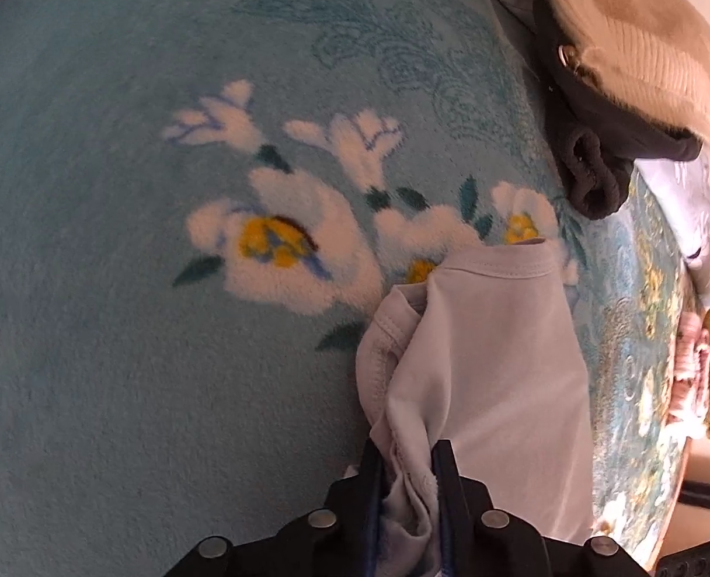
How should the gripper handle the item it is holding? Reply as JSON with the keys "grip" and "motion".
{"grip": "gentle but firm pinch on the gathered fabric", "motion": "lift slowly and smoothly to avoid snagging or stretching it"}
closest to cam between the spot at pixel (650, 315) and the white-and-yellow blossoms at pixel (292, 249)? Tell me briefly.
The nearer one is the white-and-yellow blossoms at pixel (292, 249).
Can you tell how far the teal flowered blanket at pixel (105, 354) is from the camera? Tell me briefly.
About 10.1 cm from the camera.
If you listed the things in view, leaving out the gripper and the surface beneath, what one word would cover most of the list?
Clothes
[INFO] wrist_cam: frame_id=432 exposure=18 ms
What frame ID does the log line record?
The log line records frame ID 432.
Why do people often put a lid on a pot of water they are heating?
To make it boil faster
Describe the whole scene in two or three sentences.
A black gripper is pinching a pale greyish-lilac garment over a teal blanket decorated with white and yellow flowers. More folded fabric items, including tan, dark and pink ones, lie along the right side.
